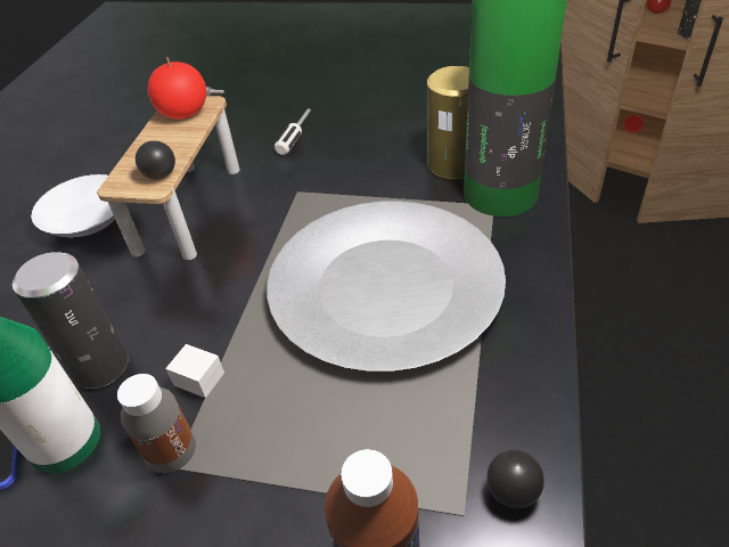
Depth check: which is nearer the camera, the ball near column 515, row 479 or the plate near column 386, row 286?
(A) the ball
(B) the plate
A
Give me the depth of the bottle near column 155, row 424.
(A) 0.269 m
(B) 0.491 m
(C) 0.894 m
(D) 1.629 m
B
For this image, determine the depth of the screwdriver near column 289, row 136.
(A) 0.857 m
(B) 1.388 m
A
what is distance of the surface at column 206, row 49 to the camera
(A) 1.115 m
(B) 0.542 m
A
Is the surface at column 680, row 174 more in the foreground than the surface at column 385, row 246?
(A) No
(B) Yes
A
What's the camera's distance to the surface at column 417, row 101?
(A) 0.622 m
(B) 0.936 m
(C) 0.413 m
B
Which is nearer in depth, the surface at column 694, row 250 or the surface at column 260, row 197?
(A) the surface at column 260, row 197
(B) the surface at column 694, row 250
A
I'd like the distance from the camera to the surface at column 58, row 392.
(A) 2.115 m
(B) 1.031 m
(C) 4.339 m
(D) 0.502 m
D
